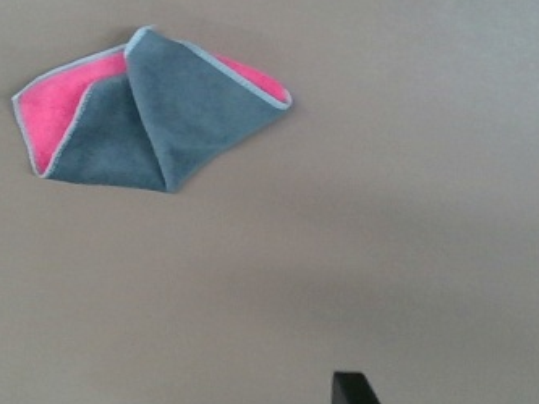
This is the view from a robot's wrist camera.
tool-frame up/down offset to the towel located at (135, 113) ... up: 5.1cm
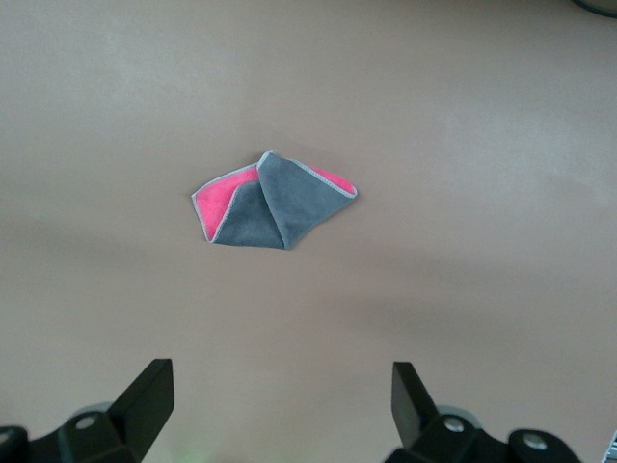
tool-frame up/down offset to the towel located at (264, 204) ... up: 5.5cm
